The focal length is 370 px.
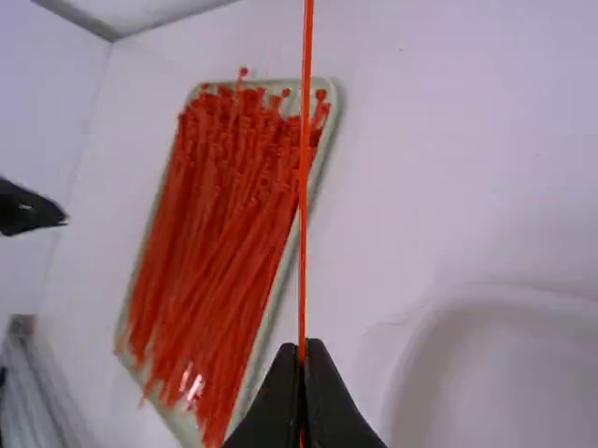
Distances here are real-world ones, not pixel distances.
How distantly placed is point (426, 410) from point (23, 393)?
0.70 m

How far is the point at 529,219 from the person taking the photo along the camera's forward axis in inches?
8.22

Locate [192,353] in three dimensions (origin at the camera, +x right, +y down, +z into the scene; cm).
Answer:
(-11.2, 12.9, 37.8)

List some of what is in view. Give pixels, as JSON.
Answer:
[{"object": "tie", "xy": [303, 188]}]

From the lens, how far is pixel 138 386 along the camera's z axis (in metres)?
0.45

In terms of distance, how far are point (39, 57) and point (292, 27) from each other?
603mm

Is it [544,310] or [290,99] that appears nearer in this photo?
[544,310]

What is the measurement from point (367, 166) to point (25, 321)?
848 mm

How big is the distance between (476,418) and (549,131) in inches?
6.71

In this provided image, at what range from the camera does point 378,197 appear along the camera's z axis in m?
0.28

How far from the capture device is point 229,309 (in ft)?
1.14

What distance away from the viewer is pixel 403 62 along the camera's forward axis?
0.29m

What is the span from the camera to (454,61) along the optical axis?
25.8cm

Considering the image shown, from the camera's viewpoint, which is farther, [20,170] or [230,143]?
[20,170]

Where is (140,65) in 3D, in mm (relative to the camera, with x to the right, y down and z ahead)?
(-286, -291, 651)

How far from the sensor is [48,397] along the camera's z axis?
61.2 cm

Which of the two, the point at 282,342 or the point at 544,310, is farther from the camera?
the point at 282,342

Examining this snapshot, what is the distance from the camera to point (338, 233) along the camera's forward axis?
296 mm
